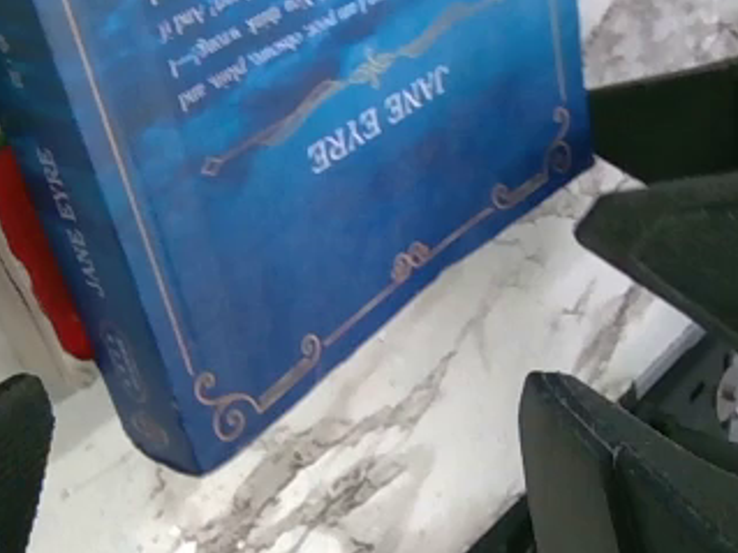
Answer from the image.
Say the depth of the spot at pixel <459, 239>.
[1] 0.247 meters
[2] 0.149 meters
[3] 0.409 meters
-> [1] 0.247 meters
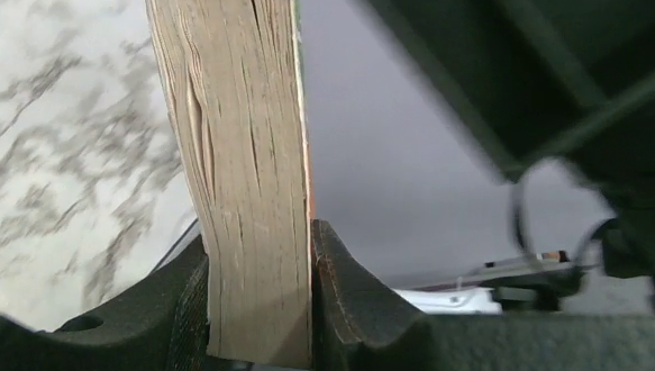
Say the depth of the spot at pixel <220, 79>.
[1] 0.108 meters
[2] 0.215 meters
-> [1] 0.108 meters
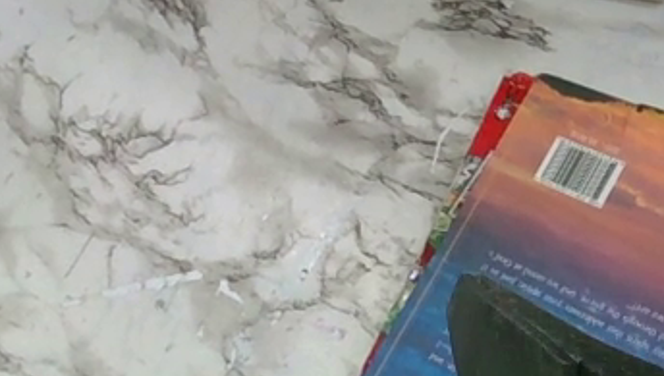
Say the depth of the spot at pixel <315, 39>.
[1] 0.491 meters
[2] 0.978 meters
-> [1] 0.491 meters
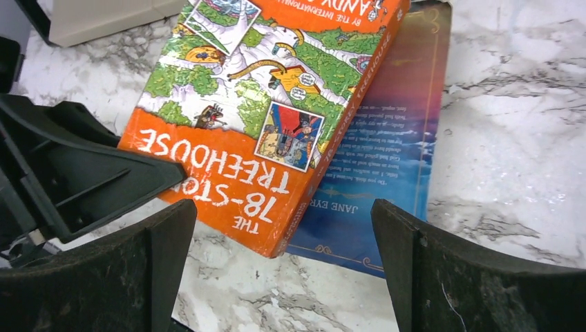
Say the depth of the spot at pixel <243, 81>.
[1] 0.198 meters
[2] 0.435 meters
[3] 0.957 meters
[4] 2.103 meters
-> [1] 0.198 meters
